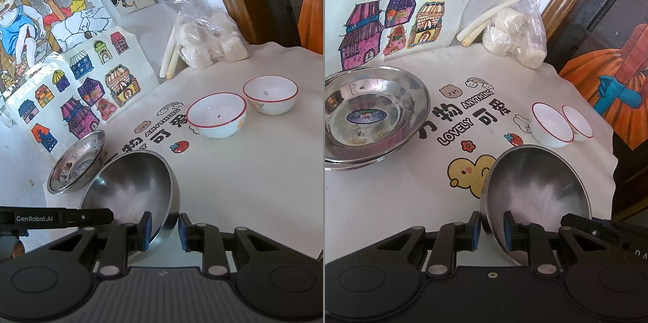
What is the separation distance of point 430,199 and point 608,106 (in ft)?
3.120

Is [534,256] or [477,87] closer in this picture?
[534,256]

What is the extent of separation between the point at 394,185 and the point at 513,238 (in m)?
0.127

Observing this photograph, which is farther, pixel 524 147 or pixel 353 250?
pixel 524 147

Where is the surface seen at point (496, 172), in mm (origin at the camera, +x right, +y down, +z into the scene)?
(9, 10, 164)

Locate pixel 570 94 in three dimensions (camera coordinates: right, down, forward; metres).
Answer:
(0.265, -0.218, 0.526)

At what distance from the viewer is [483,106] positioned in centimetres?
29.3

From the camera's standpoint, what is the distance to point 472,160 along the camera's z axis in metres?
0.221

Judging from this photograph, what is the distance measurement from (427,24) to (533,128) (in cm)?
28.8

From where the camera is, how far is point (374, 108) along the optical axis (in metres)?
0.190

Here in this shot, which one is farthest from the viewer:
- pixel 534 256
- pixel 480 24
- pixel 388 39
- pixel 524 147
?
pixel 480 24

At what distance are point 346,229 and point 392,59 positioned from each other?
0.290 metres

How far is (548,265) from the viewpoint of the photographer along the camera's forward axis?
57 mm

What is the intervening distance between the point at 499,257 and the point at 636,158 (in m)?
1.098

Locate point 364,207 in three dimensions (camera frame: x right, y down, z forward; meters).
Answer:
(-0.111, 0.040, 0.138)

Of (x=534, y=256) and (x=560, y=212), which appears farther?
(x=560, y=212)

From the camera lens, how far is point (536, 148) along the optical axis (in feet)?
0.594

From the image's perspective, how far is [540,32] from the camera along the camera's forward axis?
40.6cm

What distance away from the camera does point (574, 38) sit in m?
0.649

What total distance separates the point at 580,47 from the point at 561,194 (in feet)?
2.699

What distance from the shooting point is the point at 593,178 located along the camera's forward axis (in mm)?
318

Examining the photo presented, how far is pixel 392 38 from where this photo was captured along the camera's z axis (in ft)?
0.771

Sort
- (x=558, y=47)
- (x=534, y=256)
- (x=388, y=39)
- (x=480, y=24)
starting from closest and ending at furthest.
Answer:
(x=534, y=256) → (x=388, y=39) → (x=480, y=24) → (x=558, y=47)
